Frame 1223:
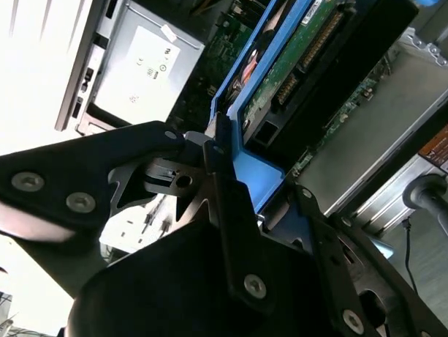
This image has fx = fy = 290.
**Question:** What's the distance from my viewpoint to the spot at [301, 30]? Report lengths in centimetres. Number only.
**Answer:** 12.5

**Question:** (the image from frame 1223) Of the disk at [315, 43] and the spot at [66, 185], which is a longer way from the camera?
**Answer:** disk at [315, 43]

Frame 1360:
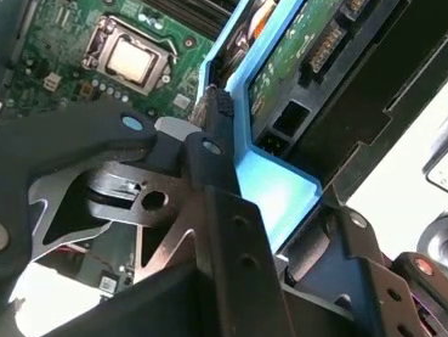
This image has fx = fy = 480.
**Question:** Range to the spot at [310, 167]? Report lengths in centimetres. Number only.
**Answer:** 13.1

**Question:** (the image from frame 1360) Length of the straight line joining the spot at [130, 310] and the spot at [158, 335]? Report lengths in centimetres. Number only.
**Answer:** 0.5

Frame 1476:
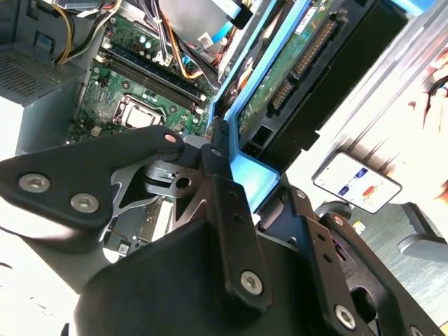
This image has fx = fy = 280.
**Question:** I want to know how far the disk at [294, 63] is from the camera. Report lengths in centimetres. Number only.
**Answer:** 11.0

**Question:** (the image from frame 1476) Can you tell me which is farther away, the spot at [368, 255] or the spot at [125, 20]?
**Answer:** spot at [125, 20]

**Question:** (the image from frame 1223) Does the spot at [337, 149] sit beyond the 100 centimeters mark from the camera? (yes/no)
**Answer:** no

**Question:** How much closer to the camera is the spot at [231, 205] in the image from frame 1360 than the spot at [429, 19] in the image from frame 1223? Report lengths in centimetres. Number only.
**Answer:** 18.3

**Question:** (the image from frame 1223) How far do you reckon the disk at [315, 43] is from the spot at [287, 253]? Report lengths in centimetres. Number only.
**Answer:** 7.8

